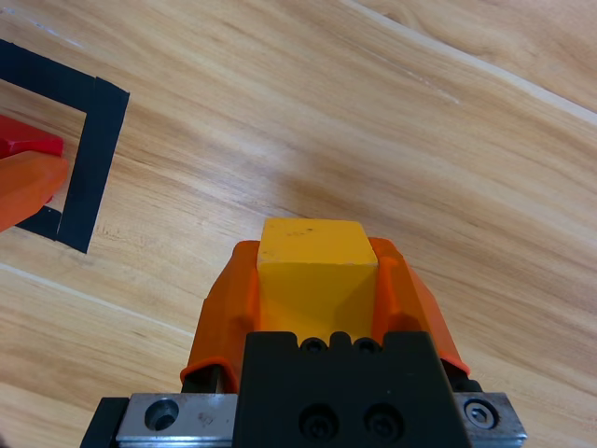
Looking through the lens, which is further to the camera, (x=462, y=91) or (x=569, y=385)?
(x=569, y=385)

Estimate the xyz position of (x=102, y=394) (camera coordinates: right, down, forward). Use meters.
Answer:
(-0.141, 0.116, 0.259)

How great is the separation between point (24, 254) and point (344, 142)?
21.1cm

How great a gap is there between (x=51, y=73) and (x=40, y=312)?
15.1 cm

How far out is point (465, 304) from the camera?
23.4 cm

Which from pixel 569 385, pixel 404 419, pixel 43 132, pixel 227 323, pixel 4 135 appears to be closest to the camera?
pixel 404 419

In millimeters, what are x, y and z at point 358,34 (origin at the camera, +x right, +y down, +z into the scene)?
(32, -103, 190)

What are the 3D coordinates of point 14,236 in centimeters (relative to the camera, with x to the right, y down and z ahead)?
(-17.7, 0.3, 22.6)

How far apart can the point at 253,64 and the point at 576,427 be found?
1.077ft

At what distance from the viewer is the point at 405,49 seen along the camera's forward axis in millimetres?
192

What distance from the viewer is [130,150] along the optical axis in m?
0.209

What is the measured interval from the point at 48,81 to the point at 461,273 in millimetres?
264

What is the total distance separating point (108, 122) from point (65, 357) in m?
0.164

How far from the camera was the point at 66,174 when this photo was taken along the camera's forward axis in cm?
20.6

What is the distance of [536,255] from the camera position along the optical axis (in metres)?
0.223

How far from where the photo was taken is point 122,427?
75 mm

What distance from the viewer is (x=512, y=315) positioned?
23.6 centimetres

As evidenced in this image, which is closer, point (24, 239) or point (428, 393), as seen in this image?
point (428, 393)

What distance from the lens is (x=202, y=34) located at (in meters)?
0.191

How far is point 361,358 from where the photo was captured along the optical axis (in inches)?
2.99

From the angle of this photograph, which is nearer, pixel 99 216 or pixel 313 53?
pixel 313 53

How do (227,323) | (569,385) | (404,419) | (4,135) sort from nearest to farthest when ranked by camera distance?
1. (404,419)
2. (227,323)
3. (4,135)
4. (569,385)

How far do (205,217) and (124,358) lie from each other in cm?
12.0
